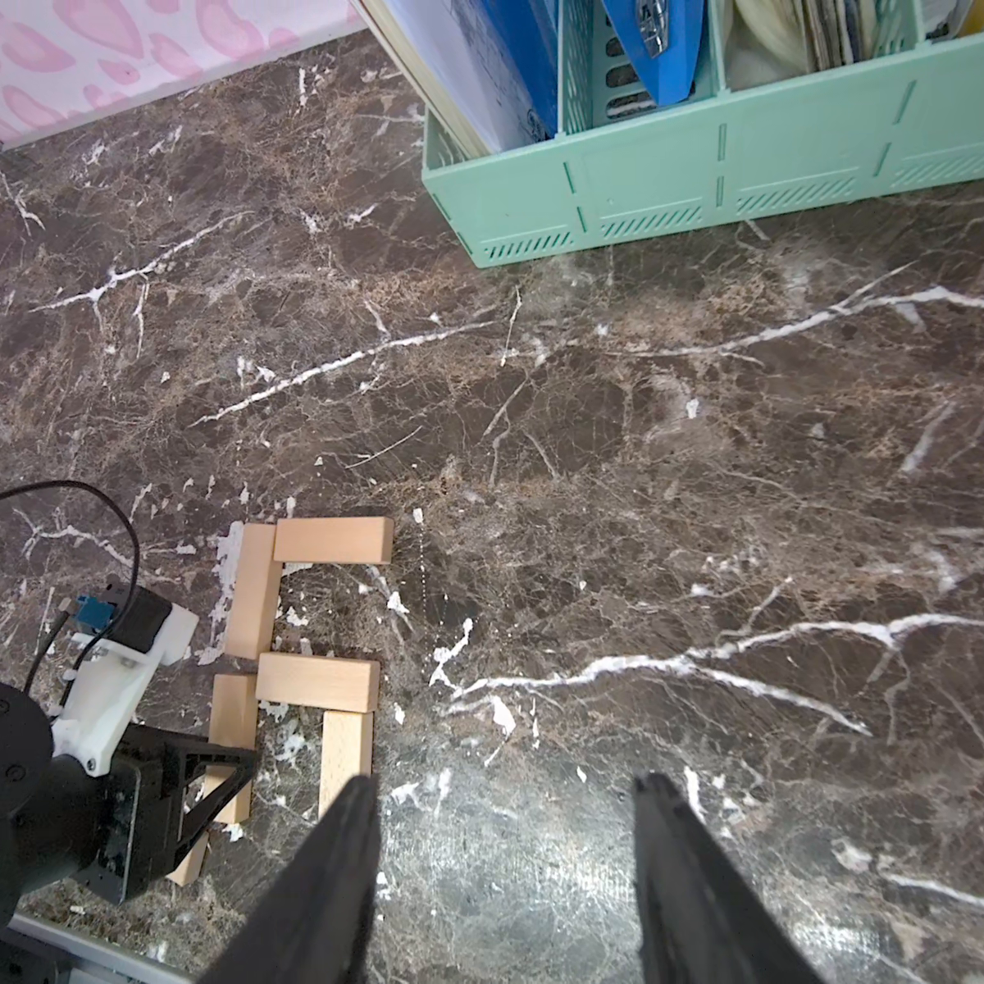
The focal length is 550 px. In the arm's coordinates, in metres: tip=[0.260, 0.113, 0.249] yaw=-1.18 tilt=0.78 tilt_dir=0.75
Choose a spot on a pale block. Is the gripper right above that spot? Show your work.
Pale block: at (308, 681)
Spot straight below the gripper: (645, 696)
Offset right in the picture ≈ -0.219 m
Offset up in the picture ≈ 0.004 m
Picture right, in the arm's axes = (cos(yaw), sin(yaw)) = (cos(-1.18), sin(-1.18)) = (0.381, -0.925)
Picture up, in the arm's axes = (-sin(yaw), cos(yaw)) = (0.925, 0.381)
Move = offset right * picture right + offset up * picture up = -0.219 * (0.381, -0.925) + 0.004 * (0.925, 0.381) = (-0.080, 0.204) m
New position = tip + move = (0.260, 0.113) + (-0.080, 0.204) = (0.180, 0.317) m
Distance to move = sqrt((-0.080)^2 + 0.204^2) = 0.219 m
Lined up (within 0.02 m)? 0.219 >= 0.02, so no
